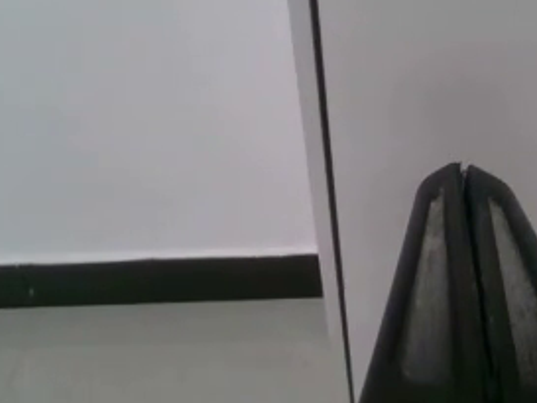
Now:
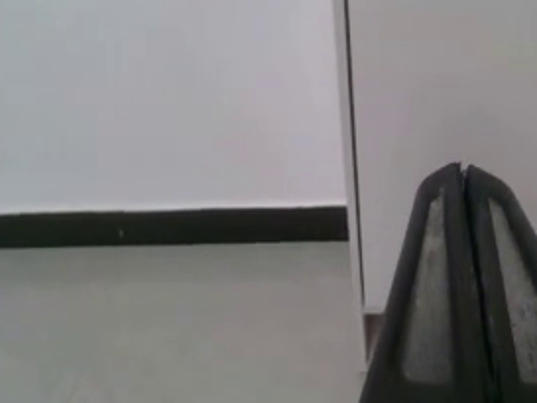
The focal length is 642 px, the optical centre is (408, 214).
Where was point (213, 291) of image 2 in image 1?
[148, 374]
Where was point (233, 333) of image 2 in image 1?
out of view
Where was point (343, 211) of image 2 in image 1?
[325, 260]
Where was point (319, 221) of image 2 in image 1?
[294, 275]
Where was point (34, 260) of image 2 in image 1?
out of view
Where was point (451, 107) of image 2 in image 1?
[490, 133]
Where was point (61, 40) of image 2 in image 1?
out of view
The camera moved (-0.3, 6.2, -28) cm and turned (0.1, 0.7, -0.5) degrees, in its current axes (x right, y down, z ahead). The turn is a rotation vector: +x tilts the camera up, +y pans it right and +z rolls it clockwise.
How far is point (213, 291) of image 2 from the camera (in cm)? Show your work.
Same point in image 1: (148, 374)
Lens distortion: small
Without the rotation = (148, 374) rotated by (-0.1, -0.7, 0.5) degrees = (137, 374)
Disparity in y = 374 − 291 = 83 px
Pixels from centre = 374 − 214 = 160 px
Depth = (focal length × move down − pixels from centre × move ahead) / disparity = (642 × 6.2 − 160 × (-28)) / 83 = (3980.4 − (-4480)) / 83 = 8460.4 / 83 = 101.9 cm
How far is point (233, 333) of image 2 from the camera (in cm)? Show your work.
Same point in image 1: out of view, so can't triangulate
Estimated depth ≈ 95.9 cm
